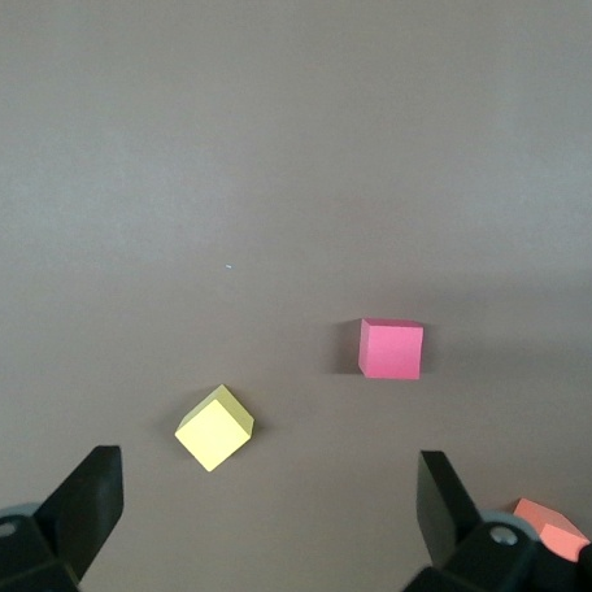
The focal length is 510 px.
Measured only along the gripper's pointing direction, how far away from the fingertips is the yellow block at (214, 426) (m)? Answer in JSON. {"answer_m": 0.391}
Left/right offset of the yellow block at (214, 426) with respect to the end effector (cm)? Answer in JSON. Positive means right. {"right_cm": -8.9}
